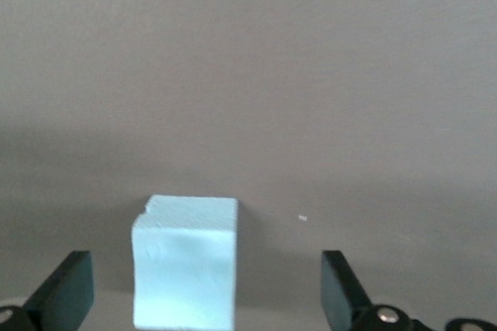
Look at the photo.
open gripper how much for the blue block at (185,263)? 0.057 metres.
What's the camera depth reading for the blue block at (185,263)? 0.218 metres.
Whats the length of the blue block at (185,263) 0.082 metres.
